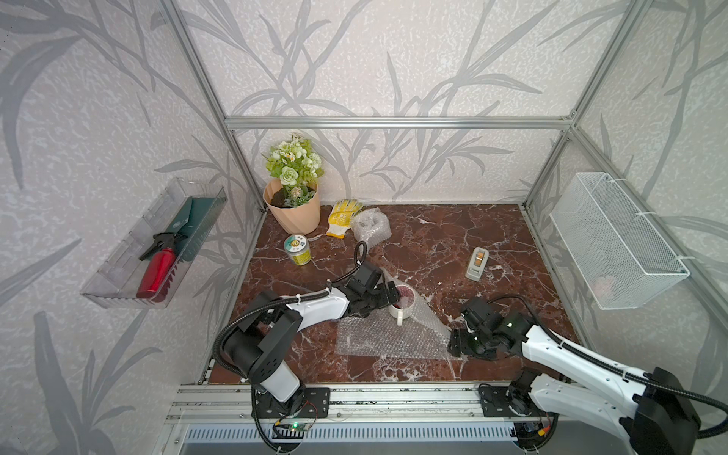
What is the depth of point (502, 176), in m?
1.168
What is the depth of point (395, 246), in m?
1.095
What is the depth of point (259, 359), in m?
0.444
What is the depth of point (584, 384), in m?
0.487
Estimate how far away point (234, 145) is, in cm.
100.4
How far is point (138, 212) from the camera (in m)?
0.653
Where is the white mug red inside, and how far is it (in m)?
(401, 309), 0.834 m
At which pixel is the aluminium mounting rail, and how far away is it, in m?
(192, 403), 0.766 m
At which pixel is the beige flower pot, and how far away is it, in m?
(301, 219), 1.017 m
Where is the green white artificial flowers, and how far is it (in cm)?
(292, 161), 95.1 cm
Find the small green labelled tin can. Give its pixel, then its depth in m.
(298, 248), 0.978 m
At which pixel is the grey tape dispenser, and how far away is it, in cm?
(474, 269), 98.3 cm
